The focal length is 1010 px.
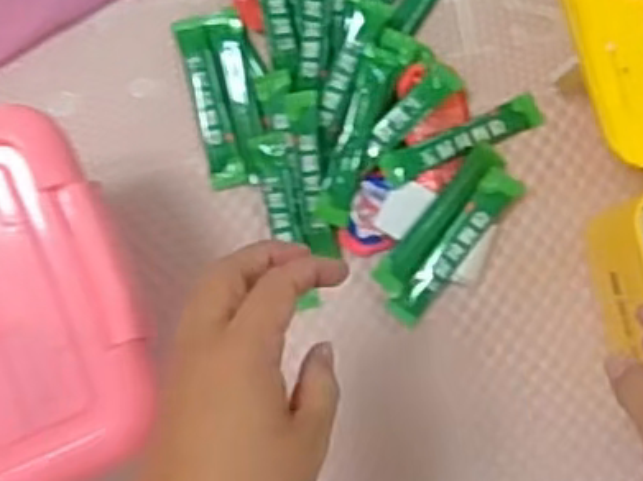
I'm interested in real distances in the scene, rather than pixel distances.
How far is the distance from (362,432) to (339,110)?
8.40 inches

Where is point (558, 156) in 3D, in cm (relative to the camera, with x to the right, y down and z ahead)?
(16.1, -5.7, 68.7)

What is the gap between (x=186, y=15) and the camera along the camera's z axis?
26.95 inches

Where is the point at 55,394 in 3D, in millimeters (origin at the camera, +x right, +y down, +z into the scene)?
(-132, 76, 503)

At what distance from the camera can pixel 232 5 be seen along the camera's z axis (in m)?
0.686

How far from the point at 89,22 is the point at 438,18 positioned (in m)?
0.242

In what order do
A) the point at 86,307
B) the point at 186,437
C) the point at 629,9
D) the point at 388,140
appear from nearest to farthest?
the point at 186,437, the point at 86,307, the point at 629,9, the point at 388,140

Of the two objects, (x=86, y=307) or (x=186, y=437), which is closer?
(x=186, y=437)

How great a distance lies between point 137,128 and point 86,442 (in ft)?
0.803

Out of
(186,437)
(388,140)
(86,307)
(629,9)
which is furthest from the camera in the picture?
(388,140)

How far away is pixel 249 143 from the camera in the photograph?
2.226ft

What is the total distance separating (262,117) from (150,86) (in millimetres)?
79

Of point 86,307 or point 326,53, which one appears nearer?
point 86,307

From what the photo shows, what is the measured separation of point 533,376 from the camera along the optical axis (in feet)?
2.237

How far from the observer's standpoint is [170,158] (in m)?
0.681

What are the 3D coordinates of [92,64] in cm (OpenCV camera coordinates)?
(-15.6, -12.0, 67.7)

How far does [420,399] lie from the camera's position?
678 mm

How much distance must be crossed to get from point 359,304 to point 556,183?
0.516ft

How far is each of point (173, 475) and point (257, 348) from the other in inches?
2.24

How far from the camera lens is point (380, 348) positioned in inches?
26.71

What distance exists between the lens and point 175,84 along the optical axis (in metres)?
0.679

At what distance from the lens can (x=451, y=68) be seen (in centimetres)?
69.2

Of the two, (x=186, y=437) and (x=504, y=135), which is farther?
(x=504, y=135)
